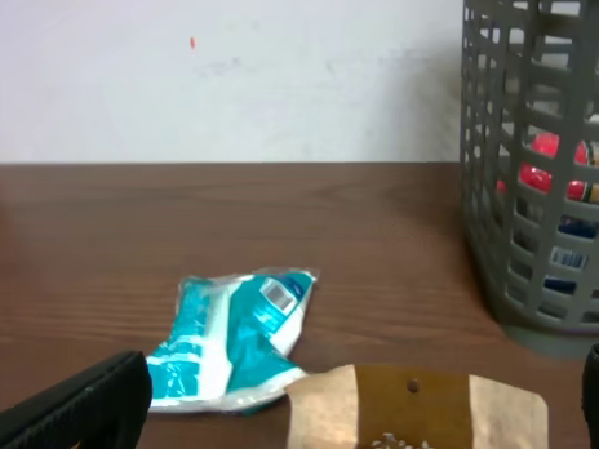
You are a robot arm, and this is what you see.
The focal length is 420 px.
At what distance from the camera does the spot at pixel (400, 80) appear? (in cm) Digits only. 55.4
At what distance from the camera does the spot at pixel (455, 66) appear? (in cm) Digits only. 53.5
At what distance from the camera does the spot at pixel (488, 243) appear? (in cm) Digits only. 31.4
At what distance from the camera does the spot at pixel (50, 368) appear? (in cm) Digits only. 32.3
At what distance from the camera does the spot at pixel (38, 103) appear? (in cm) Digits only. 63.5
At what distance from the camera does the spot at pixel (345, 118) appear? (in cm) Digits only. 58.9
